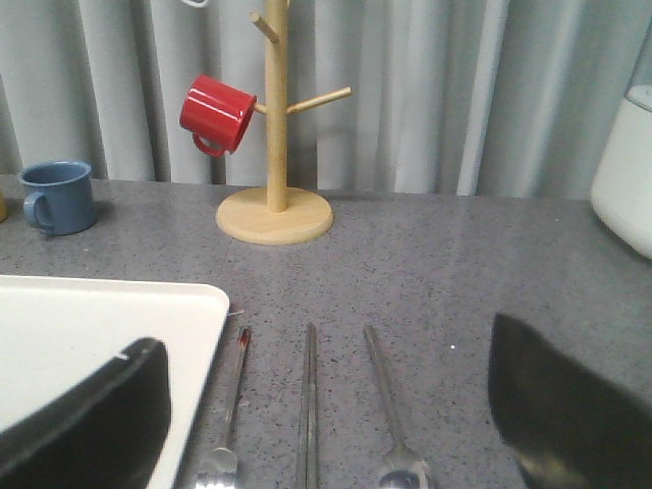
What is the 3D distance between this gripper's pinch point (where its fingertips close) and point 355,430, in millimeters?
266

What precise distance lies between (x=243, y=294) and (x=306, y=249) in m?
0.109

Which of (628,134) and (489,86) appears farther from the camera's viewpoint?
(489,86)

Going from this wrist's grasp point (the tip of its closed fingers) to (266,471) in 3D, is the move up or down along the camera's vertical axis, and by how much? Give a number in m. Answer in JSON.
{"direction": "down", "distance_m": 0.123}

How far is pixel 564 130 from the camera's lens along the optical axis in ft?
2.282

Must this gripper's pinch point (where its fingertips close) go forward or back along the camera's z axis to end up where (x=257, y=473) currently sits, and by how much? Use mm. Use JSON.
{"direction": "forward", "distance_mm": 210}

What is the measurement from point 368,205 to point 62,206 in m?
0.374

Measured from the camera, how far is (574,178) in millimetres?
729

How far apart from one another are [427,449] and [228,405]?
0.475 feet

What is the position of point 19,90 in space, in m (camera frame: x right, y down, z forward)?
(-0.427, -0.201, 0.713)

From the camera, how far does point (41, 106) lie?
732mm

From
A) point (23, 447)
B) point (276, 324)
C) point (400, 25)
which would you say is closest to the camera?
point (23, 447)

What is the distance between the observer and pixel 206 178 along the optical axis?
739 mm

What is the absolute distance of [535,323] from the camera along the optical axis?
1.554 ft

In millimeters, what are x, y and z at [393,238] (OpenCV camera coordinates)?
(86, 8, 605)

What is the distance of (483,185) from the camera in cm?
73.9

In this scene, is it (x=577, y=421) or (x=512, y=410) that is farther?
(x=512, y=410)

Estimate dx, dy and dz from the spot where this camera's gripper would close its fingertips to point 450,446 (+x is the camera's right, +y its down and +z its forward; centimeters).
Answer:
(8.6, 11.6, 23.4)

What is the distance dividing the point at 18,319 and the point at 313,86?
1.434 feet

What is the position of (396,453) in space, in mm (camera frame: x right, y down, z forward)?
(50, 150, 343)

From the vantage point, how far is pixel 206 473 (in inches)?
12.77

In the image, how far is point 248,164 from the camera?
0.710 m

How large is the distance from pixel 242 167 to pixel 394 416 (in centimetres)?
44.7

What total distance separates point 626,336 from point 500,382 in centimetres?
42.7

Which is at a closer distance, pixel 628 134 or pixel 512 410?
pixel 512 410

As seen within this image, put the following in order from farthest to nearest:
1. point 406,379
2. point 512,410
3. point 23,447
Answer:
point 406,379 → point 512,410 → point 23,447

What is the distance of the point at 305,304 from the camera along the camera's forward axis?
19.11 inches
